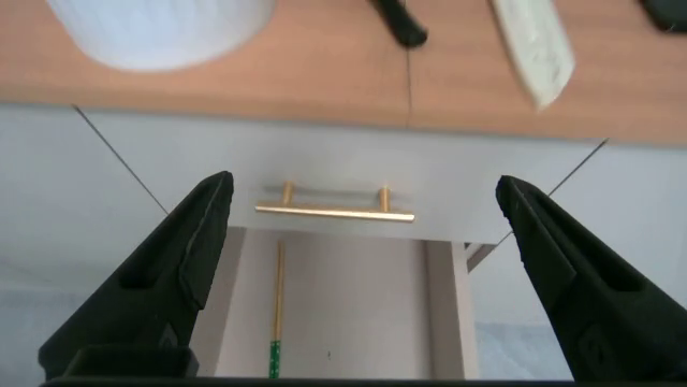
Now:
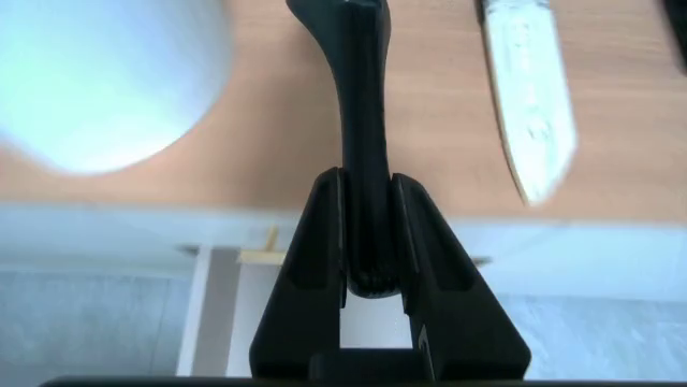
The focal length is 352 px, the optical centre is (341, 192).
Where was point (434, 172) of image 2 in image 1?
[454, 84]
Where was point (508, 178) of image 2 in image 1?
[519, 92]
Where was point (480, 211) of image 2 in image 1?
[497, 112]
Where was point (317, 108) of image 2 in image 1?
[348, 40]
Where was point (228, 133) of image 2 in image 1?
[269, 53]
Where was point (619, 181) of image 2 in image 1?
[616, 96]
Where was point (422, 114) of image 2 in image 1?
[440, 47]
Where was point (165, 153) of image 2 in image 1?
[212, 64]
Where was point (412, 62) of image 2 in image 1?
[429, 15]
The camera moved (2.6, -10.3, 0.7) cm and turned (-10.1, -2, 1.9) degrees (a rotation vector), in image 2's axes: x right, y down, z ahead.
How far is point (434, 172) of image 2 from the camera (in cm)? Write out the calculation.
In image 1: (454, 84)
Lens distortion: small
Without the rotation = (454, 84) rotated by (10.1, 2, -1.9) degrees = (472, 5)
Parallax in y = 5 - 172 = -167 px
Pixels from centre = 5 - 192 = -187 px
Depth = (focal length * move down - pixels from centre * move ahead) / parallax = (352 * (-10.3) - (-187) * 0.7) / (-167) = (-3625.6 - (-130.9)) / (-167) = -3494.7 / (-167) = 20.9 cm
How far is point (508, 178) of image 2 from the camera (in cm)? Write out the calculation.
In image 1: (519, 92)
Lens distortion: small
Without the rotation = (519, 92) rotated by (10.1, 2, -1.9) degrees = (544, 11)
Parallax in y = 11 - 178 = -167 px
Pixels from centre = 11 - 192 = -181 px
Depth = (focal length * move down - pixels from centre * move ahead) / parallax = (352 * (-10.3) - (-181) * 0.7) / (-167) = (-3625.6 - (-126.7)) / (-167) = -3498.9 / (-167) = 21.0 cm
